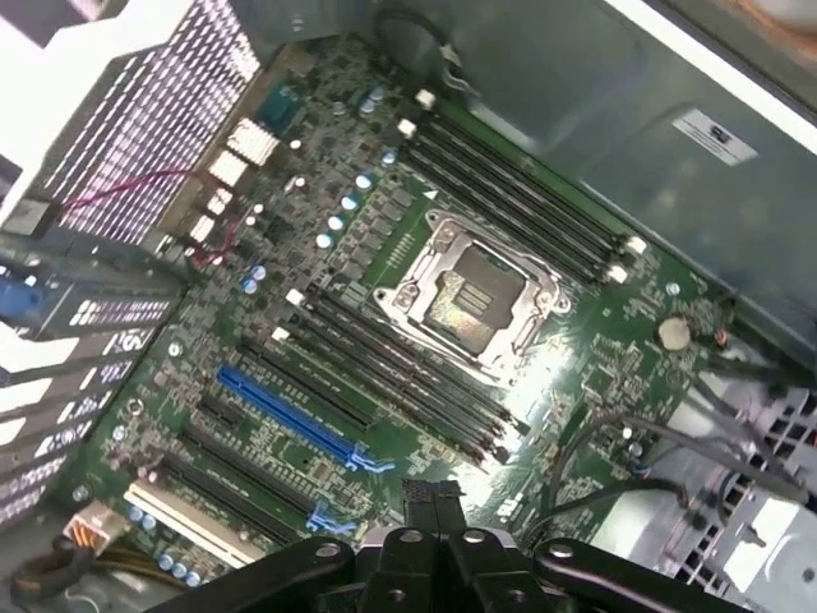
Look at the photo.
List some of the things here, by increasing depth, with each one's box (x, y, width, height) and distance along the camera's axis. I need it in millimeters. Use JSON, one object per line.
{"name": "black cable", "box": [374, 8, 75, 41], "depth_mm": 255}
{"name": "white PCI slot", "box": [124, 480, 142, 88], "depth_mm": 281}
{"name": "blue PCIe slot", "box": [217, 365, 177, 109], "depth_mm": 285}
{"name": "black RAM slot", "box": [197, 393, 48, 37], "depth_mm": 286}
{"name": "green motherboard", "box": [57, 38, 666, 541], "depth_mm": 286}
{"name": "black RAM slot", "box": [179, 424, 136, 93], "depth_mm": 287}
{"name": "black RAM slot", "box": [237, 335, 137, 97], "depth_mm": 287}
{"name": "black RAM slot", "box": [160, 455, 140, 90], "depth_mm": 292}
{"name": "red wire", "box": [61, 169, 178, 95], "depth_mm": 293}
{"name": "black RAM slot", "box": [311, 309, 193, 126], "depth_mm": 295}
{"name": "black cable", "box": [522, 478, 167, 71], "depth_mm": 297}
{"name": "black RAM slot", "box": [403, 148, 196, 137], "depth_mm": 299}
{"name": "black RAM slot", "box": [412, 135, 201, 131], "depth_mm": 300}
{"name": "silver CPU socket", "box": [374, 209, 190, 178], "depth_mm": 301}
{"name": "black RAM slot", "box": [421, 116, 199, 137], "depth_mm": 302}
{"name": "black cable", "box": [692, 378, 101, 103], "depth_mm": 325}

